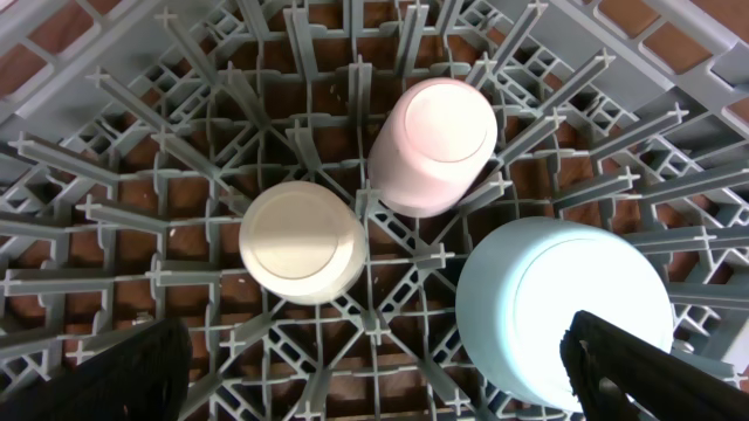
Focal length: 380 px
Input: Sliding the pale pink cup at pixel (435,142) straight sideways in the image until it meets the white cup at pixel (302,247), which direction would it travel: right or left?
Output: Left
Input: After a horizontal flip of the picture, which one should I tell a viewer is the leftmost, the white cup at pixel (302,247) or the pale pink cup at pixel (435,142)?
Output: The pale pink cup
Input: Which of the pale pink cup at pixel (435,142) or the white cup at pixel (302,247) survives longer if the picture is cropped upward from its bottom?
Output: The pale pink cup
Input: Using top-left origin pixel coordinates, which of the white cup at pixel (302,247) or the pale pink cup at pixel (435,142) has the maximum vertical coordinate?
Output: The white cup
